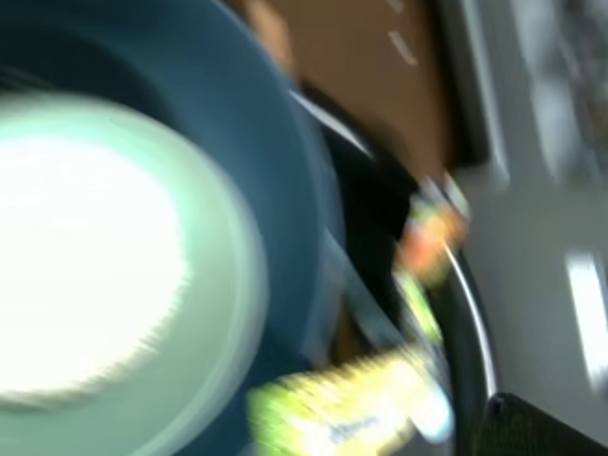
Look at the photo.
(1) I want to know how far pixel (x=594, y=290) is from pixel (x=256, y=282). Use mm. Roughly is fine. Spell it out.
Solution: One hundred forty-two millimetres
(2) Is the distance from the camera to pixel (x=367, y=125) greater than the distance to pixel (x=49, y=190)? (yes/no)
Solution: Yes
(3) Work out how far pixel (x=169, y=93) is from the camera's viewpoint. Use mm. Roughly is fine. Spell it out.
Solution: Two hundred three millimetres
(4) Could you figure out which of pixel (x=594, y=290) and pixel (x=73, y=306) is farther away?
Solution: Pixel (x=594, y=290)
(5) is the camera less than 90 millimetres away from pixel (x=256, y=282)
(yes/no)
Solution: No
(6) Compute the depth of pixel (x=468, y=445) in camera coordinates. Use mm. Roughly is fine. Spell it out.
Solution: Three hundred six millimetres
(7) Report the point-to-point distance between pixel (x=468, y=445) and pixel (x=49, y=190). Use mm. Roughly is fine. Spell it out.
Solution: Two hundred thirty-one millimetres
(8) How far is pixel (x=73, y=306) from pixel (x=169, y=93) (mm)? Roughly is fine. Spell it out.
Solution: Eighty-four millimetres
